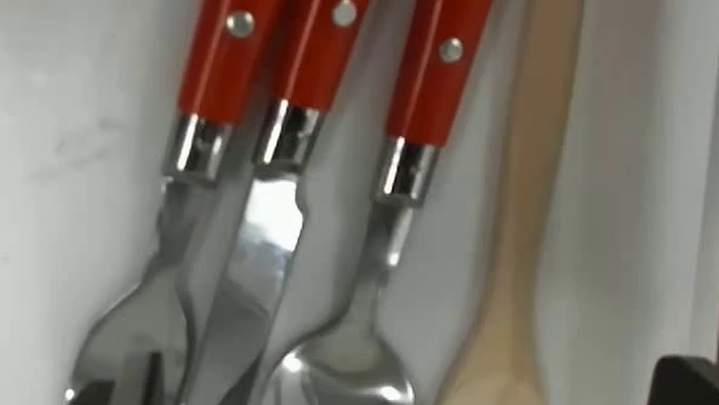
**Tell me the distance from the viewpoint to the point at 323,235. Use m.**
0.201

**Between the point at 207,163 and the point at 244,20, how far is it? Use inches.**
1.2

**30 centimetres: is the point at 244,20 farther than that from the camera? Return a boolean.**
false

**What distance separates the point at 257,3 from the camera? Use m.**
0.174

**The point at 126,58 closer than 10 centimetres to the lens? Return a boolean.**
false

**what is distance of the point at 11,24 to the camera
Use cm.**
17.4

